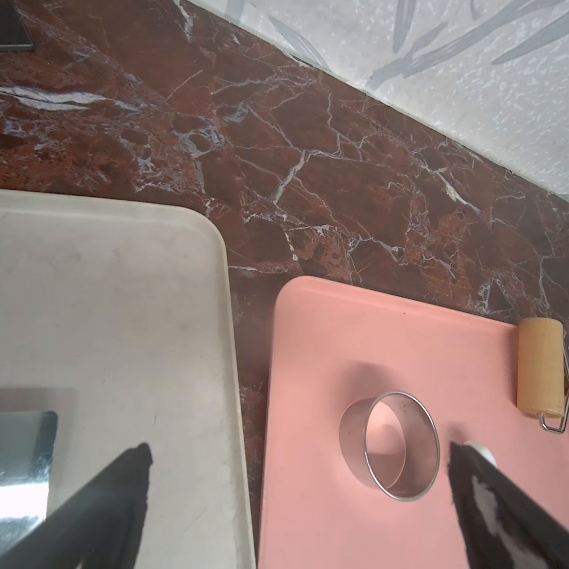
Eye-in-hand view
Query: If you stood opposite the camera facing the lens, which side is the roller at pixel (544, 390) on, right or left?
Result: left
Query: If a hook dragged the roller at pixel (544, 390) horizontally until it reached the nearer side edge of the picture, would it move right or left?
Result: right
